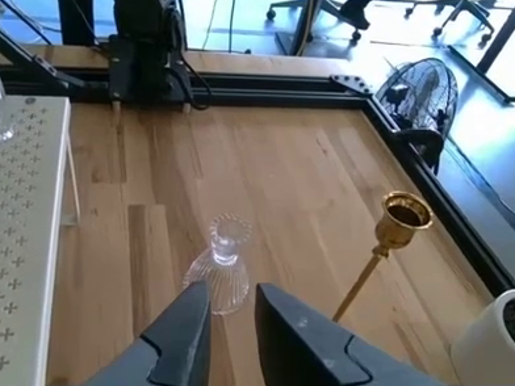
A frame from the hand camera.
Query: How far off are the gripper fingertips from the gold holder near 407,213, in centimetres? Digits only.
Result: 21.4
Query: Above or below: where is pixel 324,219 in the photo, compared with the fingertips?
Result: above
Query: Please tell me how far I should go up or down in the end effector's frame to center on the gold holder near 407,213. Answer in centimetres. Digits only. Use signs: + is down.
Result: 3.4
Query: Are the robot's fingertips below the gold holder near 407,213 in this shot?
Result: yes
